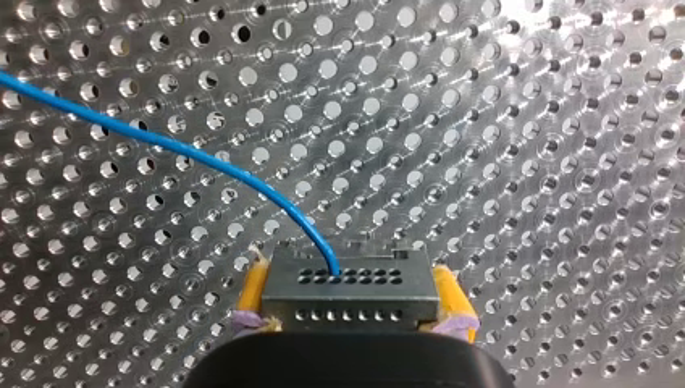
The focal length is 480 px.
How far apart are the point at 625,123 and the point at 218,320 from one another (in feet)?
0.777

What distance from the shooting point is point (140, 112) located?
0.239 m

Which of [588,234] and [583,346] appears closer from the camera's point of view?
[588,234]

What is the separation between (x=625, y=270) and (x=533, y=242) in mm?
54

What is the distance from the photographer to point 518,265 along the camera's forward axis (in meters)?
0.266

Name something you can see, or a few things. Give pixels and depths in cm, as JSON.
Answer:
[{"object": "counter", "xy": [523, 122], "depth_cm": 24.2}, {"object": "connector", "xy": [348, 296], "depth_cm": 11.8}]

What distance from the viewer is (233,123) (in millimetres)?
241

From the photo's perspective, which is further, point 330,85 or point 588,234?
point 588,234

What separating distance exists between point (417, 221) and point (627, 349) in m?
0.146

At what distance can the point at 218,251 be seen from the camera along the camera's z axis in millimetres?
263

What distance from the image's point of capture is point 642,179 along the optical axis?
0.816 feet

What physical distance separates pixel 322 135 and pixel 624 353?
0.213m

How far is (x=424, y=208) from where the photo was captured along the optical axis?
0.256m

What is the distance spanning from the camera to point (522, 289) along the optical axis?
27.0 centimetres

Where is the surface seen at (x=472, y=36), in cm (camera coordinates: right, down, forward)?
(6.0, -8.1, 23.0)

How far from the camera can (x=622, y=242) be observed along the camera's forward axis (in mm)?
262

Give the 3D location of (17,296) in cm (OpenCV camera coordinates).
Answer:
(-18.6, 5.0, 27.6)

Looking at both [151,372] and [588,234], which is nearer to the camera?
[588,234]
